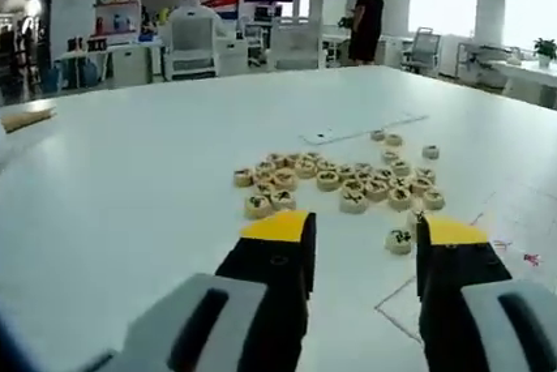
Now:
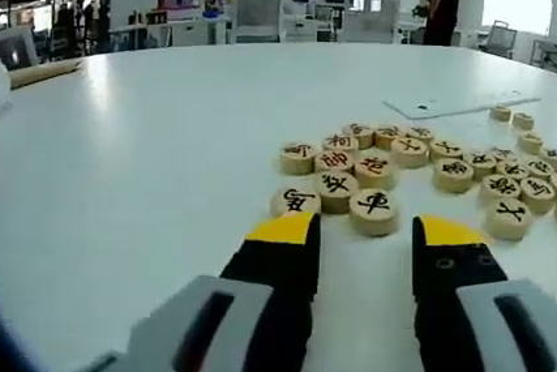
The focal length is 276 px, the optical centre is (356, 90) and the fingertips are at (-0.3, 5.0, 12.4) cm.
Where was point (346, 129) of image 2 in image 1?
[268, 157]
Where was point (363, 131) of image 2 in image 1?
[278, 158]
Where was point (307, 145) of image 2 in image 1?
[247, 169]
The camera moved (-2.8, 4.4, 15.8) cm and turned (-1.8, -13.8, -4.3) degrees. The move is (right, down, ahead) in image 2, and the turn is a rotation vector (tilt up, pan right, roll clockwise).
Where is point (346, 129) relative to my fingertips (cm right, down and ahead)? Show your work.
Match in image 1: (268, 157)
Lens distortion: too large to triangulate
Depth: about 22.8 cm
Right of the camera = (x - centre x) * depth / focal length = (346 - 356) * 22.8 / 276 = -0.8 cm
Down from the camera = (y - centre y) * depth / focal length = (129 - 90) * 22.8 / 276 = 3.2 cm
From the fingertips = (right, down, depth) - fingertips = (-0.8, 3.2, 22.8) - (-0.3, 5.0, 12.4) = (-0.5, -1.8, 10.4) cm
Is that point where the fingertips would close? no
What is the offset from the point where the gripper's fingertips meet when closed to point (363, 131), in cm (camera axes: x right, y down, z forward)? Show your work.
Match in image 1: (278, 158)
Lens distortion: too large to triangulate
Depth: about 22.6 cm
Right of the camera = (x - centre x) * depth / focal length = (363 - 356) * 22.6 / 276 = 0.6 cm
Down from the camera = (y - centre y) * depth / focal length = (131 - 90) * 22.6 / 276 = 3.4 cm
From the fingertips = (right, down, depth) - fingertips = (0.6, 3.4, 22.6) - (-0.3, 5.0, 12.4) = (0.9, -1.6, 10.2) cm
Is that point where the fingertips would close? no
